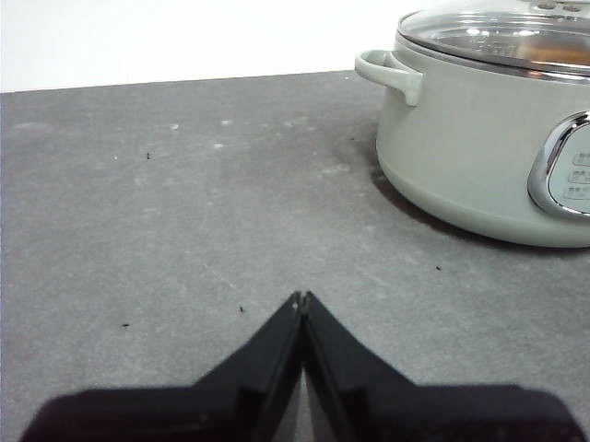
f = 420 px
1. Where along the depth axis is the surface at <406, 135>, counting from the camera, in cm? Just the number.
33.2
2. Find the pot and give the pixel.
<471, 148>
